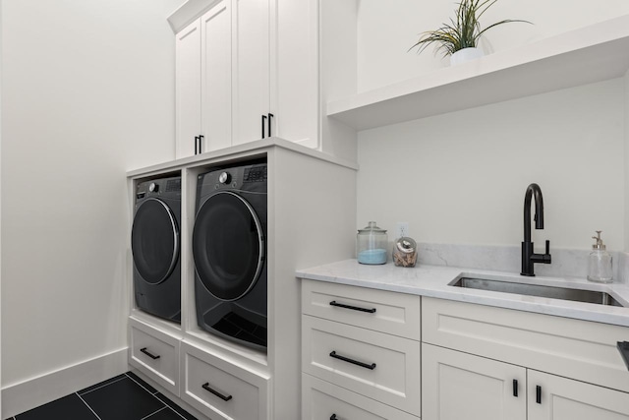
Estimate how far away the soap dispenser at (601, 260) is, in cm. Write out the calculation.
Endpoints: (600, 230), (600, 283)
True size ~ 21.5 cm
Apparent size = 283 - 230 = 53 px
Focal length ~ 310 px
Distance = focal length * true size / apparent size = 310 * 21.5 / 53 = 125.8 cm
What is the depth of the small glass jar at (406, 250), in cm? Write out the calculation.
Endpoints: (405, 236), (405, 267)
True size ~ 16.3 cm
Apparent size = 267 - 236 = 31 px
Distance = focal length * true size / apparent size = 310 * 16.3 / 31 = 163.0 cm
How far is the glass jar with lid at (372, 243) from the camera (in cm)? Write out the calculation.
Endpoints: (372, 221), (372, 264)
True size ~ 25.1 cm
Apparent size = 264 - 221 = 43 px
Distance = focal length * true size / apparent size = 310 * 25.1 / 43 = 181.0 cm
